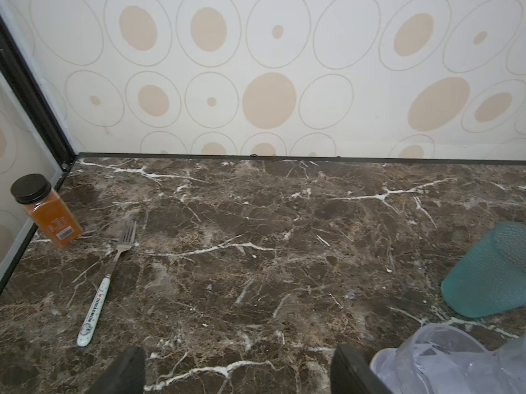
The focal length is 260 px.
- required lateral move for the fork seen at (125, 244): left
- approach-axis distance from the gripper tips to the fork (centimeters): 28.9
- gripper advance to level with the small amber bottle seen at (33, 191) (centimeters): 25.3
- the small amber bottle L/R of the gripper: left
